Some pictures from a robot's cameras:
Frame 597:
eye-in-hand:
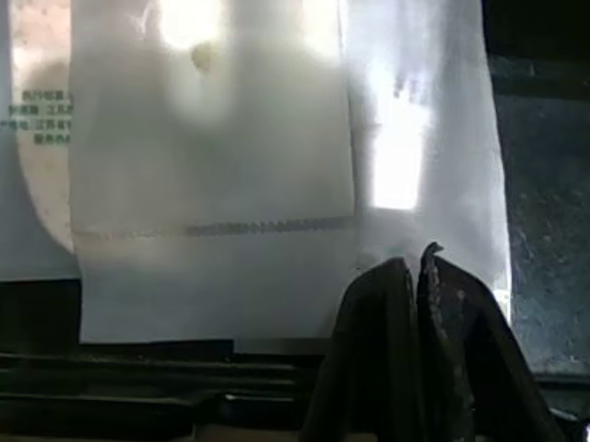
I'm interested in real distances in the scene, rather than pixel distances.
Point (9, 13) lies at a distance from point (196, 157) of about 36 millimetres.
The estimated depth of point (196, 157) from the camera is 131 millimetres.
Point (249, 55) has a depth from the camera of 130 millimetres.
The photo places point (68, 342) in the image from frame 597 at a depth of 140 millimetres.
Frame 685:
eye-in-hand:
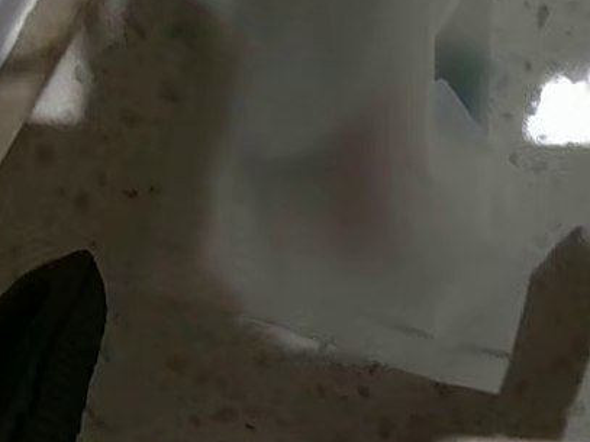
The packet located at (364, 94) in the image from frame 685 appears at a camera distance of 145 millimetres.
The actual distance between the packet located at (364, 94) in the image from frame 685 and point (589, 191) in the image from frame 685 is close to 44 millimetres.
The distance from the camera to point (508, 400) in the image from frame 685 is 170 millimetres.
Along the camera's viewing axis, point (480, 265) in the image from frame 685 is 146 millimetres out.
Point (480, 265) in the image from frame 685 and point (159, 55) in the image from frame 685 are 64 millimetres apart.
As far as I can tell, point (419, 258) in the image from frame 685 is 149 millimetres from the camera.
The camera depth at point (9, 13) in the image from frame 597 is 141 millimetres.
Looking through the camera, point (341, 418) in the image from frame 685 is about 174 millimetres away.
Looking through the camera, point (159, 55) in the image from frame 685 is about 163 millimetres away.
